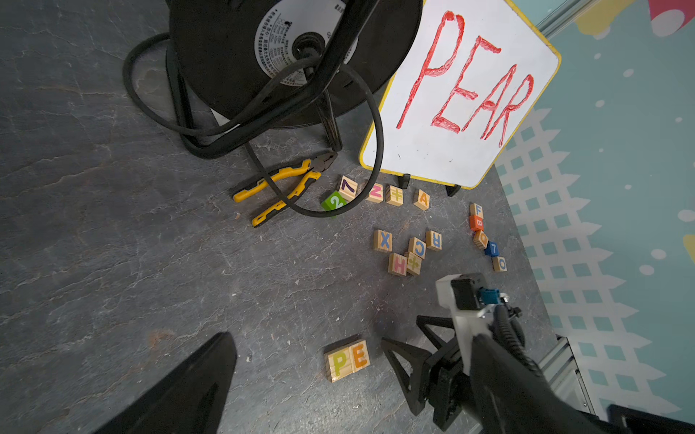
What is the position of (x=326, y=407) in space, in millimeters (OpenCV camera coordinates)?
(-30, 225, 296)

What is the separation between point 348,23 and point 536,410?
219 mm

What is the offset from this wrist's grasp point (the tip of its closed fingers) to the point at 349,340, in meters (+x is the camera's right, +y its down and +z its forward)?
(-0.002, 0.118, 0.241)

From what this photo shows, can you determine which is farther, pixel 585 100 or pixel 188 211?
pixel 585 100

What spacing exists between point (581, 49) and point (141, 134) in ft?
2.959

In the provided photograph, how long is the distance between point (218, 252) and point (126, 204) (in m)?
0.102

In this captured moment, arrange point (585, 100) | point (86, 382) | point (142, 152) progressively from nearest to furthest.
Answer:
point (86, 382) → point (142, 152) → point (585, 100)

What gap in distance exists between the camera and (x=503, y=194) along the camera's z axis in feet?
2.282

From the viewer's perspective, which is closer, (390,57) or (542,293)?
(390,57)

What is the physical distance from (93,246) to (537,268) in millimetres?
903

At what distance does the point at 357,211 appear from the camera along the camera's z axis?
0.410m

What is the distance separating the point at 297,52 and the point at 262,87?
0.056m

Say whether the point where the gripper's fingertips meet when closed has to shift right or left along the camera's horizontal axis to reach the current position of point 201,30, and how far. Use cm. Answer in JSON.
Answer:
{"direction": "left", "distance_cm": 11.4}

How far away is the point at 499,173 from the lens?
760 millimetres

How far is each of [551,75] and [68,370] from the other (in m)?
0.768

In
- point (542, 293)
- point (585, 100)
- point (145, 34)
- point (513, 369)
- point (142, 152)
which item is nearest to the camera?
point (513, 369)

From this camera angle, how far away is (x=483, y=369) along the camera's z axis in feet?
0.279

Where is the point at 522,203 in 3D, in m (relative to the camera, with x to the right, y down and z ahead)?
(0.501, -0.019, 0.708)

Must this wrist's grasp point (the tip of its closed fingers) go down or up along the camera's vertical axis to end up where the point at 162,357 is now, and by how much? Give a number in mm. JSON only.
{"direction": "down", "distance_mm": 83}

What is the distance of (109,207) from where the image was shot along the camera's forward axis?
0.248 m

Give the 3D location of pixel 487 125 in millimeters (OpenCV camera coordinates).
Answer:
(266, -155, 473)

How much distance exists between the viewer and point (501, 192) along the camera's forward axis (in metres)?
0.691

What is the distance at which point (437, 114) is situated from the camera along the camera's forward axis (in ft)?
1.338

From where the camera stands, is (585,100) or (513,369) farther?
(585,100)

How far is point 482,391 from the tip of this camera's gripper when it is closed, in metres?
0.049

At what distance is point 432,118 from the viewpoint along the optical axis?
1.341ft

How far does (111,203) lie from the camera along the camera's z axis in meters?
0.249
